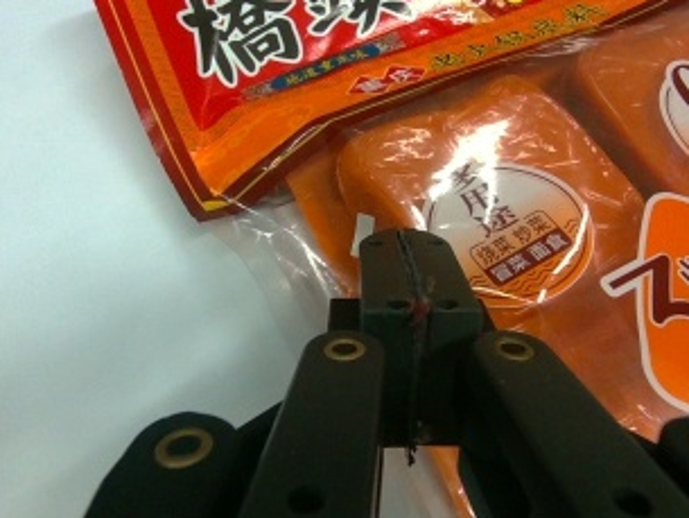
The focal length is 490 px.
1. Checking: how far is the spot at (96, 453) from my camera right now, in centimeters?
10 cm
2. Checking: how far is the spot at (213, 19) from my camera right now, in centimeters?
13 cm
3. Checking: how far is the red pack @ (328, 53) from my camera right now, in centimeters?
12 cm
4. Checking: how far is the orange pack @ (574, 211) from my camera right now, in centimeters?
10 cm
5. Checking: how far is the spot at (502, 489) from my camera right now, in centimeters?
6 cm
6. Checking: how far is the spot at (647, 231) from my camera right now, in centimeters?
9 cm
